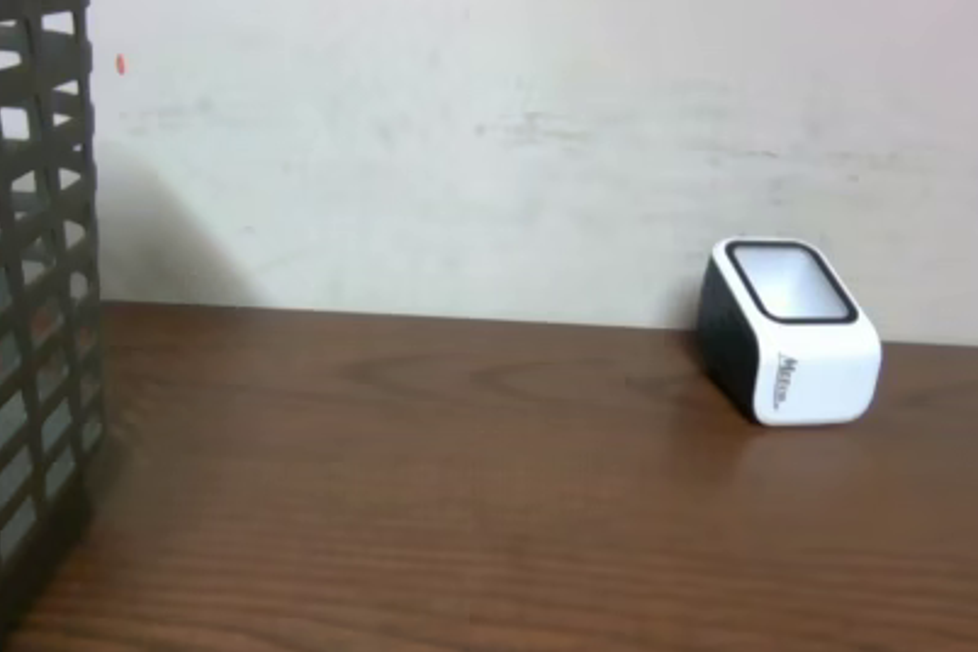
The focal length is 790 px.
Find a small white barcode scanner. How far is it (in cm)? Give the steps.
Position in the image: (787, 332)
Edges: (699, 332), (874, 332)
Size in the image = 874 - 699 = 175 px
Physical size ≈ 11.3 cm
Depth = focal length · physical size / size in the image = 790 · 11.3 / 175 = 51.0 cm
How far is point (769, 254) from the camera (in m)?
0.531
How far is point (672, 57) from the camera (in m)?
0.529
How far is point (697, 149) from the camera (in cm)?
56.3
